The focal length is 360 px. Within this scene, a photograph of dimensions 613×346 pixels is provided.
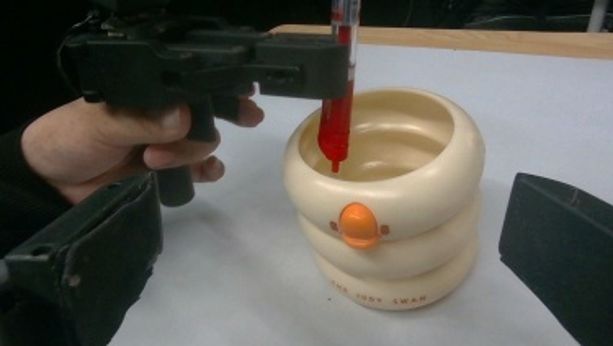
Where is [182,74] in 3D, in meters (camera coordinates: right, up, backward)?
(-0.052, 0.042, -0.147)

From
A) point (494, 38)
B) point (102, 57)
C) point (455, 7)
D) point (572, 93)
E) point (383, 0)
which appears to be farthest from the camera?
point (455, 7)

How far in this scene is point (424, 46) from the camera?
1.595 feet

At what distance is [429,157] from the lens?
0.706 feet

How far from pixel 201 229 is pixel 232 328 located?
0.100 metres

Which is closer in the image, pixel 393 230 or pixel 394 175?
pixel 393 230

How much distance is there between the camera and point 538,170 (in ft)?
0.860

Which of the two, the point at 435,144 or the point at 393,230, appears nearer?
the point at 393,230

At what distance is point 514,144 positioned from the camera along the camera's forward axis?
11.29 inches

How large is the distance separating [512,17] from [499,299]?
1.925 metres

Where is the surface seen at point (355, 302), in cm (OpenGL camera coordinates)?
(3.0, -8.0, -22.2)

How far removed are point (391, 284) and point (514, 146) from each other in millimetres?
176

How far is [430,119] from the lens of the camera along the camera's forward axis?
0.662 ft

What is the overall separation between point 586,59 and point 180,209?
411 millimetres

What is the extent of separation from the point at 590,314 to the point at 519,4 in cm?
198.3

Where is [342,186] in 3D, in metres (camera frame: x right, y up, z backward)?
(0.016, -0.006, -0.156)

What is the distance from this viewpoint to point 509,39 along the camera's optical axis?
44.6cm

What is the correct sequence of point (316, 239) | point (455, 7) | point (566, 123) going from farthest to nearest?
point (455, 7), point (566, 123), point (316, 239)

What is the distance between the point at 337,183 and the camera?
0.158 m

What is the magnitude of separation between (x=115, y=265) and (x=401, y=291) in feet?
0.506

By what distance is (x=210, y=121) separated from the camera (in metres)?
0.186

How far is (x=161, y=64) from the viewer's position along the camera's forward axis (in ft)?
0.482

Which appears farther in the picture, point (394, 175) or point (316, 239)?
point (394, 175)
